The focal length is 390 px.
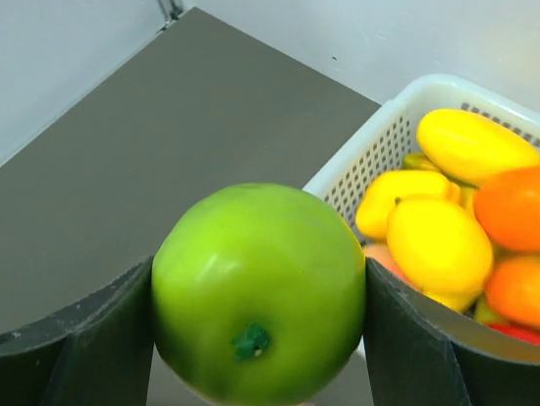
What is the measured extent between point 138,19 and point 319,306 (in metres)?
0.689

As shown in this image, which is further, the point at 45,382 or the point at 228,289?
the point at 228,289

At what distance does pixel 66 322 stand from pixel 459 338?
0.083 m

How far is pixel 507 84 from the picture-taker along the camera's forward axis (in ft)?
1.177

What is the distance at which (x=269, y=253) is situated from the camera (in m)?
0.105

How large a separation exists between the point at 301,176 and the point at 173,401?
28.1cm

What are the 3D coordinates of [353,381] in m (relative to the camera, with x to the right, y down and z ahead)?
(0.080, 0.169, 0.357)

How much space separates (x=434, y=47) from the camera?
0.387 meters

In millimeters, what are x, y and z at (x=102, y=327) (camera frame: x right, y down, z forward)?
(-38, 28, 86)

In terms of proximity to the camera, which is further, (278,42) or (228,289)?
(278,42)

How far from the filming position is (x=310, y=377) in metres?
0.107

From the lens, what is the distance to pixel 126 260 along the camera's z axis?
1.475 feet

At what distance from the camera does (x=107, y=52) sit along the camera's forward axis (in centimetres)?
64.8

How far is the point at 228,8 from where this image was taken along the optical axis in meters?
0.590

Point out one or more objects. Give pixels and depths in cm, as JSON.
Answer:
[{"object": "round green fruit", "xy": [254, 261], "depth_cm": 10.4}]

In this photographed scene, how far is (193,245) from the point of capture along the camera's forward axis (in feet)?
0.361

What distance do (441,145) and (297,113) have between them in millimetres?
213

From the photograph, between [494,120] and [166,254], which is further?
[494,120]
